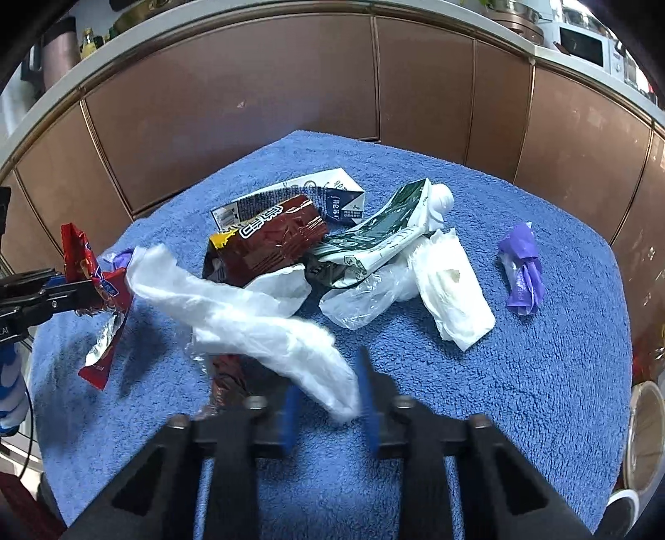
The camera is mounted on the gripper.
Operator: closer to camera: the folded white tissue pack located at (453, 291) or the white crumpled plastic bag located at (258, 316)?
Robot: The white crumpled plastic bag
Operator: How much further from the lens than the spot at (380, 307) is the spot at (284, 193)?
Robot: 61mm
Operator: Tell me if the spot at (175, 228) is nearer to the camera than 600mm.
Robot: Yes
